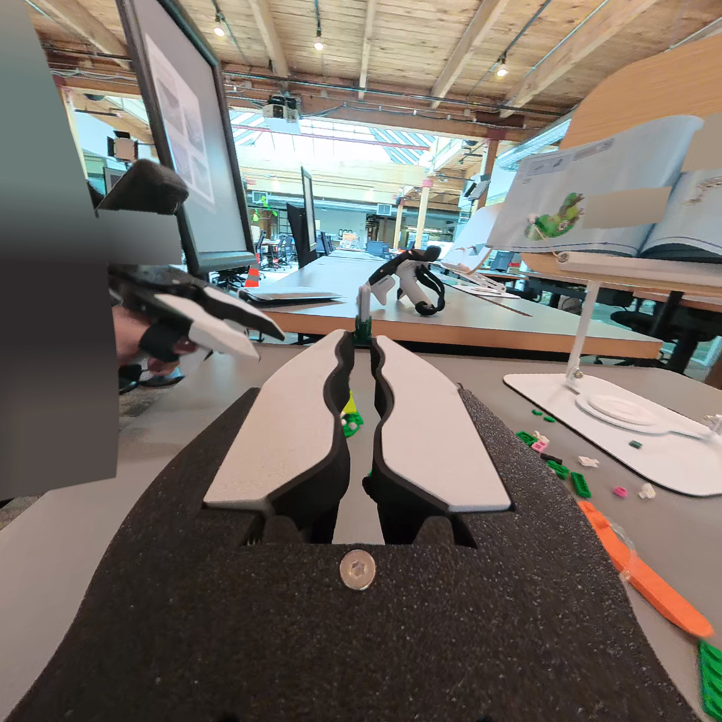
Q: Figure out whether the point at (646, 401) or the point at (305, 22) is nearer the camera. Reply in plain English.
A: Closer: the point at (646, 401)
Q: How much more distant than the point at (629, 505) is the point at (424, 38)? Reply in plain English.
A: About 11.9ft further away.
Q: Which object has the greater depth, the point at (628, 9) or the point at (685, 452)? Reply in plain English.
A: the point at (628, 9)
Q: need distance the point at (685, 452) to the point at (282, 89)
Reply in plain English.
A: 21.1ft or so.
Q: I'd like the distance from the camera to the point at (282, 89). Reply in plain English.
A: Around 15.6ft.
